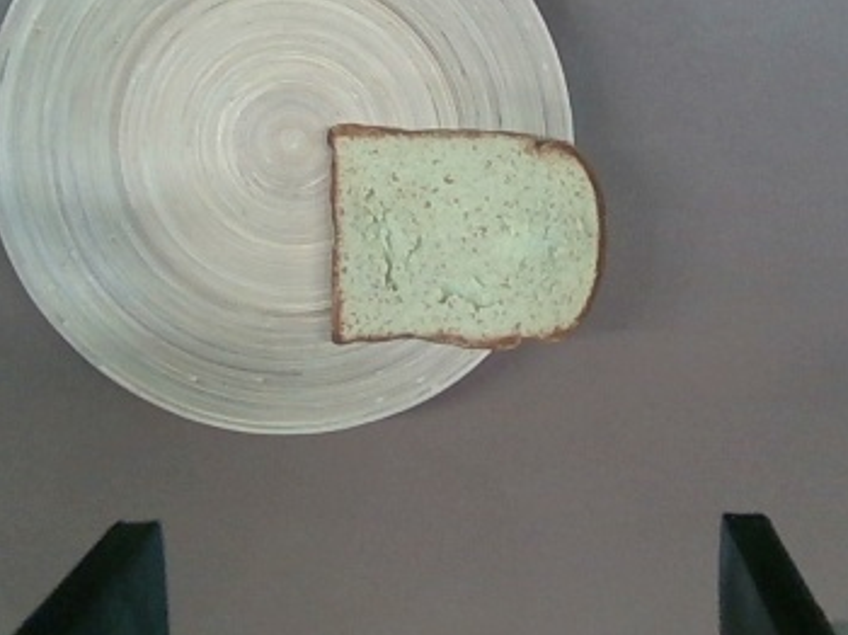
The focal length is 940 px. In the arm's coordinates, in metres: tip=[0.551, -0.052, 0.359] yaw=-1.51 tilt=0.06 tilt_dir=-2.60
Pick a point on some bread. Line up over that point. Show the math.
Bread: pixel (463, 229)
Where the gripper would land: (468, 215)
Error right in the picture ≈ -0.002 m
Error up in the picture ≈ -0.007 m
Picture right, in the arm's axes = (cos(yaw), sin(yaw)) = (cos(-1.51), sin(-1.51)) = (0.061, -0.998)
Picture up, in the arm's axes = (-sin(yaw), cos(yaw)) = (0.998, 0.061)
Move = error right * picture right + error up * picture up = -0.002 * (0.061, -0.998) + (-0.007) * (0.998, 0.061) = (-0.007, 0.002) m
New position = tip + move = (0.551, -0.052) + (-0.007, 0.002) = (0.544, -0.050) m
Distance to move = sqrt((-0.007)^2 + 0.002^2) = 0.007 m
Lined up before moving (within 0.02 m)? 0.007 < 0.02, so yes
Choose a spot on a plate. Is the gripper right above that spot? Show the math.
Plate: pixel (248, 1)
Where the gripper would land: (468, 215)
Error right in the picture ≈ -0.113 m
Error up in the picture ≈ 0.111 m
Picture right, in the arm's axes = (cos(yaw), sin(yaw)) = (cos(-1.51), sin(-1.51)) = (0.061, -0.998)
Picture up, in the arm's axes = (-sin(yaw), cos(yaw)) = (0.998, 0.061)
Move = error right * picture right + error up * picture up = -0.113 * (0.061, -0.998) + 0.111 * (0.998, 0.061) = (0.104, 0.120) m
New position = tip + move = (0.551, -0.052) + (0.104, 0.120) = (0.655, 0.068) m
Distance to move = sqrt(0.104^2 + 0.120^2) = 0.159 m
Lined up (within 0.02 m)? 0.159 >= 0.02, so no
